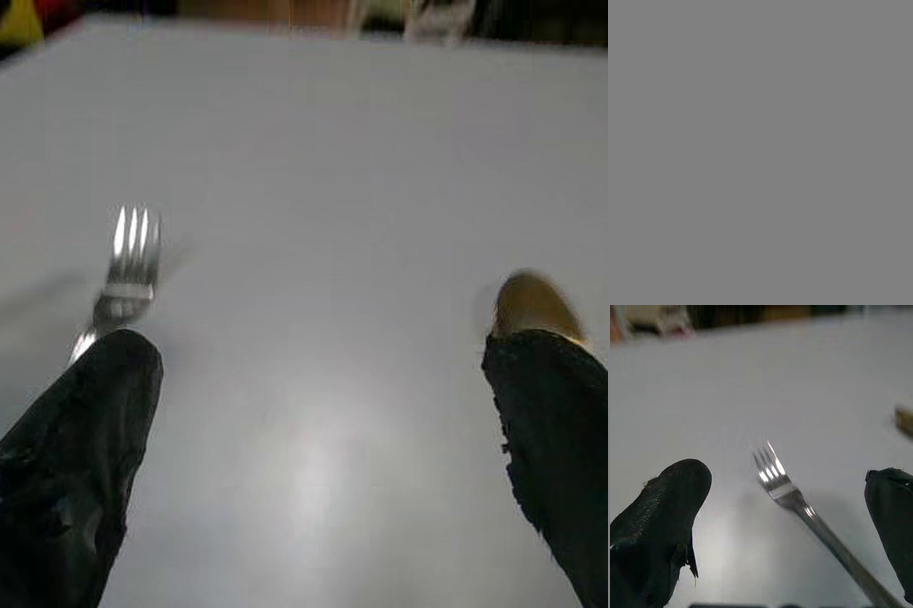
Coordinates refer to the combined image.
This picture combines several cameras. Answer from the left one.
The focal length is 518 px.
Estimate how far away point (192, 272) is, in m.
0.254
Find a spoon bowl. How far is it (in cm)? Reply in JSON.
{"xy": [532, 305], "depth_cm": 23.1}
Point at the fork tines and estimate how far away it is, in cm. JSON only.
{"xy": [130, 257], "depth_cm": 24.9}
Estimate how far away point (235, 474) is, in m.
0.177
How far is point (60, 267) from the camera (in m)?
0.252
